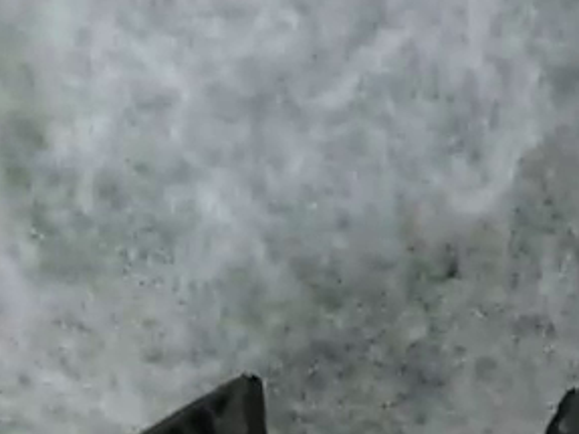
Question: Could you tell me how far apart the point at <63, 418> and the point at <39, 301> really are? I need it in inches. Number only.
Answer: 0.7

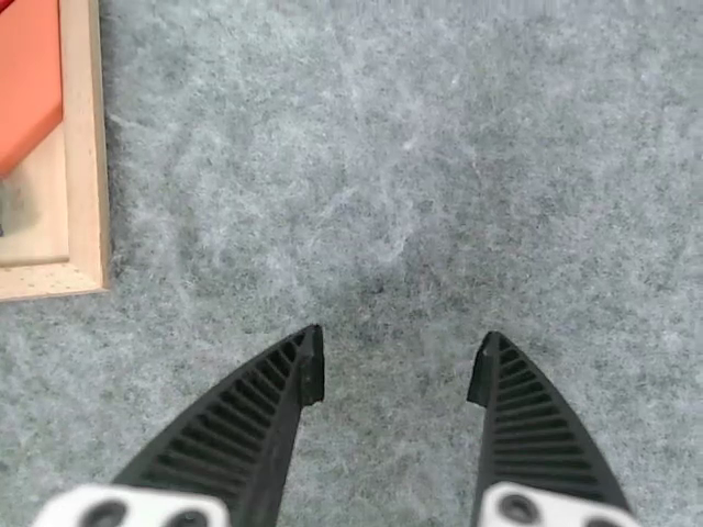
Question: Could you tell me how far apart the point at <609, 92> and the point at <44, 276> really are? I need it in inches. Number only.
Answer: 8.4

